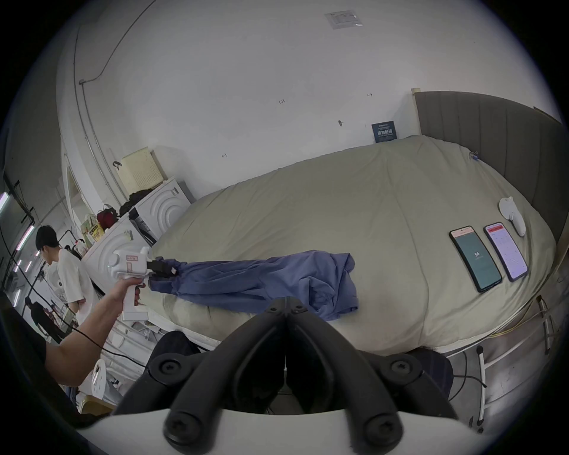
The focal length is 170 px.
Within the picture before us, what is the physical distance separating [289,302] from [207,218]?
956 mm

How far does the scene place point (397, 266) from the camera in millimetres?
279

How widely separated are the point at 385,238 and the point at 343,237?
10.5 cm

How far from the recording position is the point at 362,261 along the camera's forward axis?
0.33 metres

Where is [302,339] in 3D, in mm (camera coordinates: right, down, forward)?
(9, 55, 71)

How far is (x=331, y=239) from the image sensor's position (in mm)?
414

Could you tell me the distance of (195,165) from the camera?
144.2 cm

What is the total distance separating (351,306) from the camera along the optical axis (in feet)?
0.79

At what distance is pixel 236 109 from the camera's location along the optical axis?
1062 mm

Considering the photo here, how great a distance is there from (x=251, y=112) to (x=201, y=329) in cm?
134.0

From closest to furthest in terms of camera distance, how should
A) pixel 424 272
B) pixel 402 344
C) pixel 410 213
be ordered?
pixel 402 344 → pixel 424 272 → pixel 410 213

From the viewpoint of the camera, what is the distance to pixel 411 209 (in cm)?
36.8

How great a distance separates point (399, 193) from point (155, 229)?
1644 millimetres

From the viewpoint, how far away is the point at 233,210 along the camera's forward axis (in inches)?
33.34

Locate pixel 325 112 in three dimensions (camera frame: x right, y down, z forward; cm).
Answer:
(28.3, -80.7, 97.3)

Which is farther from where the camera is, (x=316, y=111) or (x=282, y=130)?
(x=282, y=130)

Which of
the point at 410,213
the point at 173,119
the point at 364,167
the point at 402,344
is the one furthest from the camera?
the point at 173,119

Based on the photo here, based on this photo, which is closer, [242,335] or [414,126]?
[242,335]

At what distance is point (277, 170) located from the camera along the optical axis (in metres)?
1.16

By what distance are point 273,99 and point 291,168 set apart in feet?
1.80

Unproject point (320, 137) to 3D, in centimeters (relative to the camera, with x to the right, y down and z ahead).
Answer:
(26.1, -65.8, 109.3)

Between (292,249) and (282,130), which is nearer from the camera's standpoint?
(292,249)

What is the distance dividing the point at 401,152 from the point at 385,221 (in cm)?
54.2
